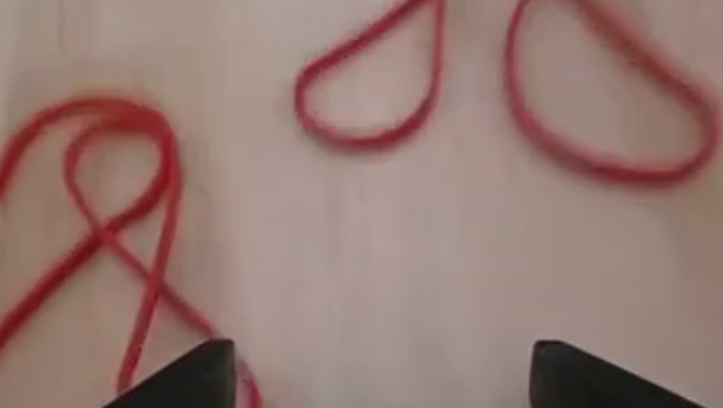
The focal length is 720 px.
[INFO] viewer distance to the point at column 84, row 25 (cm): 16.2
[INFO] the point at column 525, row 1 z-depth (cm): 16.3
[INFO] the point at column 525, row 1 to the point at column 600, row 243 straight line (cm): 6.1
[INFO] the point at column 327, row 71/the point at column 600, row 243 farther from lens: point at column 327, row 71
[INFO] direct distance the point at column 327, row 71–the point at column 587, row 181 (cm): 5.8
[INFO] the point at column 139, row 281 depth from viewpoint (cm): 12.8
[INFO] the point at column 587, row 181 observed depth (cm): 13.9
[INFO] range to the point at column 386, row 168 (cm): 14.1
